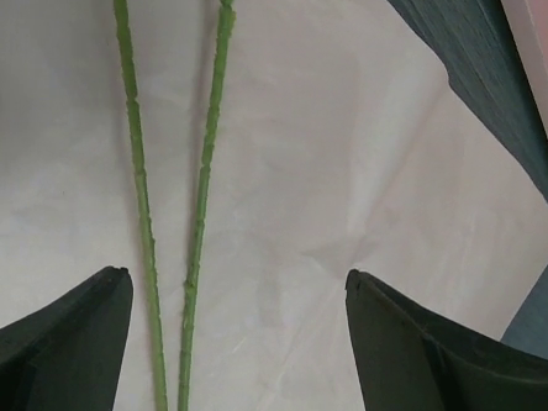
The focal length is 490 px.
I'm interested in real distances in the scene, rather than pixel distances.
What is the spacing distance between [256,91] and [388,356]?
14.8 centimetres

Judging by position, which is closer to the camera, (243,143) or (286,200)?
(243,143)

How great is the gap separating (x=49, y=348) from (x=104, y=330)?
3.4 centimetres

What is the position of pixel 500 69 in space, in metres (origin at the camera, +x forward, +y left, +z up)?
(0.321, -0.146, 0.087)

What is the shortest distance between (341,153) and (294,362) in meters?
0.137

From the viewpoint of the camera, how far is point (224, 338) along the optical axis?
26.6cm

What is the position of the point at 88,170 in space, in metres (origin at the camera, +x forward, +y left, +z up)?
(0.191, 0.075, 0.014)

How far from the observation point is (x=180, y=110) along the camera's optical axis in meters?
0.205

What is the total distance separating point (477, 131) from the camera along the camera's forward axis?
330 millimetres

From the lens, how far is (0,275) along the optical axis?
184 mm

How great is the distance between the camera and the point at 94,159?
0.191m

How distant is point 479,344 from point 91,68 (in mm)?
159

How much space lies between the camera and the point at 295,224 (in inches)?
10.46

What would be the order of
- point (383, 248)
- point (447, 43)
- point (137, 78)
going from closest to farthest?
1. point (137, 78)
2. point (447, 43)
3. point (383, 248)

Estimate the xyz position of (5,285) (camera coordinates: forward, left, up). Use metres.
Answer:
(0.187, 0.108, -0.032)

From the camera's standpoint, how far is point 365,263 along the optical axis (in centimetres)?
31.2

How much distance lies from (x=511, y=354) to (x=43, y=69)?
167 millimetres

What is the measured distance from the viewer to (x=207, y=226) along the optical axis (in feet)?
0.765

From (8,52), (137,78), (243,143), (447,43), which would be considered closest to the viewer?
(8,52)

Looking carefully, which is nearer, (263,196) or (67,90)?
(67,90)

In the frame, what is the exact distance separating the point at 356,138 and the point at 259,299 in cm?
10.3

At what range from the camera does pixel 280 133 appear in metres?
0.239
